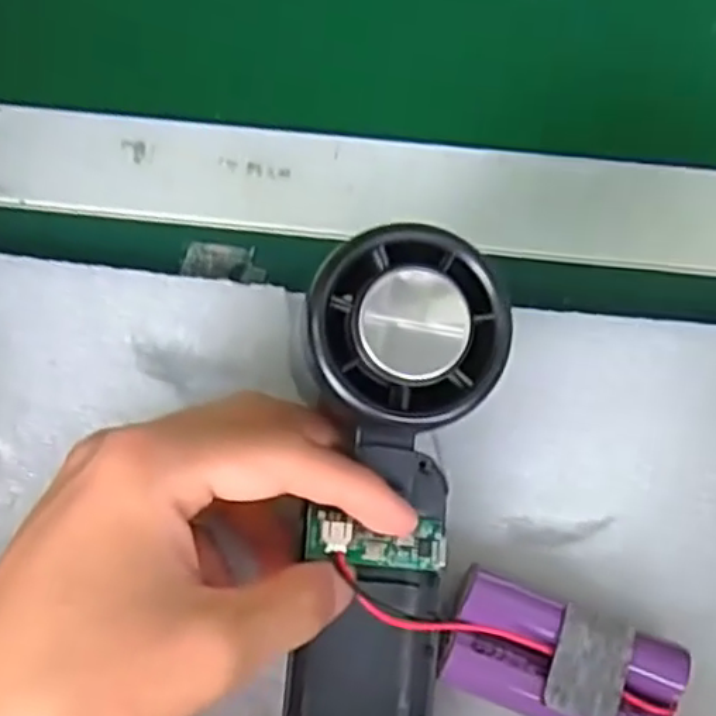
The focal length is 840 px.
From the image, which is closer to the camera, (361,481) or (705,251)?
(361,481)

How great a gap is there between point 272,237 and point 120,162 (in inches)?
2.52

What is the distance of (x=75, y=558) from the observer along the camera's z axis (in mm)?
188

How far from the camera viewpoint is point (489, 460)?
0.28 metres

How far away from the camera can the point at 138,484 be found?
19.5cm

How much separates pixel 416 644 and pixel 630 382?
113mm

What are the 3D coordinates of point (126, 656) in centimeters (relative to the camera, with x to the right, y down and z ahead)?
(-5.3, 6.8, 18.5)

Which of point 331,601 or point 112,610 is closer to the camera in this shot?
point 112,610

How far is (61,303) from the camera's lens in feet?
0.91

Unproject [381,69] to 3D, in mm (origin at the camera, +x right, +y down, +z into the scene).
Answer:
(15, -208, 631)

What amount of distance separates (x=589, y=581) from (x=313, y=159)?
0.573 ft

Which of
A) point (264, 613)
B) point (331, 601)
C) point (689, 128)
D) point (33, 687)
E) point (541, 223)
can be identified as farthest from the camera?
point (689, 128)

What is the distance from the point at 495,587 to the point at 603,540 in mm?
47

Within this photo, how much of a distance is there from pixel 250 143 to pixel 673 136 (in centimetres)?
22.3

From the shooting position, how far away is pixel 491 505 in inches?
10.76

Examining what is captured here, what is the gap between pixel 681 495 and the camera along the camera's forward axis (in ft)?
0.92

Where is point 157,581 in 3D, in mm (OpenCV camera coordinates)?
(-47, 52, 190)

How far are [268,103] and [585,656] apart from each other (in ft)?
1.53

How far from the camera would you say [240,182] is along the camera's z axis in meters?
0.31

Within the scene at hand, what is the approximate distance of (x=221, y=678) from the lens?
0.19 meters

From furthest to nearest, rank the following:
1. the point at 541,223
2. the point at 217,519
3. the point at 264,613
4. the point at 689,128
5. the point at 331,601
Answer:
1. the point at 689,128
2. the point at 541,223
3. the point at 217,519
4. the point at 331,601
5. the point at 264,613

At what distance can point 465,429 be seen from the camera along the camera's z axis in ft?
0.91

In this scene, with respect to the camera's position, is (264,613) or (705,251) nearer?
(264,613)
